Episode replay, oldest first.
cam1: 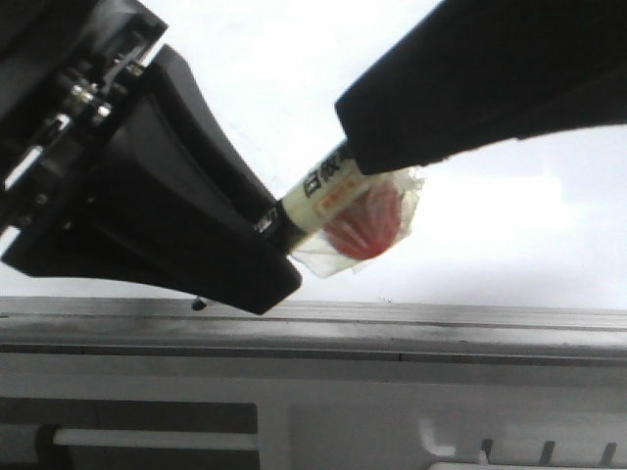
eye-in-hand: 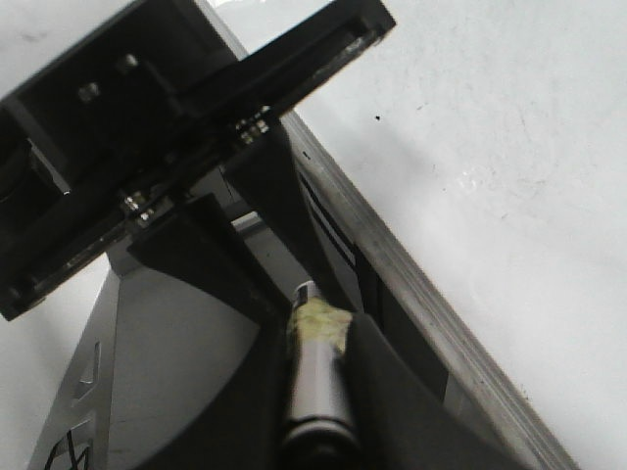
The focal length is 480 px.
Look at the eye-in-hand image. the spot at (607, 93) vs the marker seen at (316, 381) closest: The marker seen at (316, 381).
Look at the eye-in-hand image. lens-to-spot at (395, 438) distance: 6.6 centimeters.
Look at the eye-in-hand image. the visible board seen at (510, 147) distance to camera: 21.9 centimeters.
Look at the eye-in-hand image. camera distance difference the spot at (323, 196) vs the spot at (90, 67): 14.7 centimeters.
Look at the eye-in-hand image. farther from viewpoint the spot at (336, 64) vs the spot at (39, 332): The spot at (39, 332).
